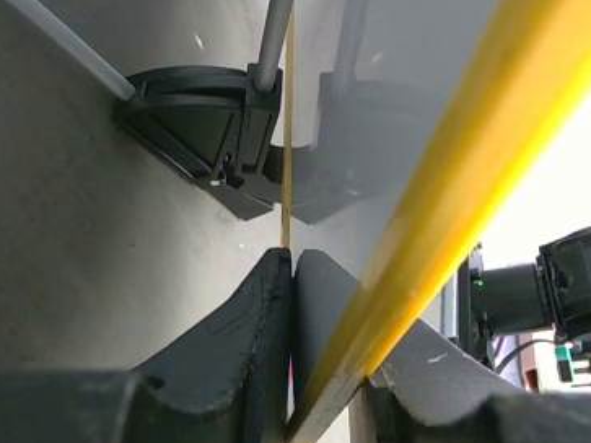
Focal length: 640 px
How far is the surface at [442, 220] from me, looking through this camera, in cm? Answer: 6.0 centimeters
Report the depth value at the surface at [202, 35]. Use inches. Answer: 8.5 inches
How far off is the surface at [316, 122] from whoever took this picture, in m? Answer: 0.126 meters
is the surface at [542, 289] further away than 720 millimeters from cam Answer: no
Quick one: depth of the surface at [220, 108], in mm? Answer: 169 millimeters
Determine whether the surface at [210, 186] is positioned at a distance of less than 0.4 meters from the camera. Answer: yes
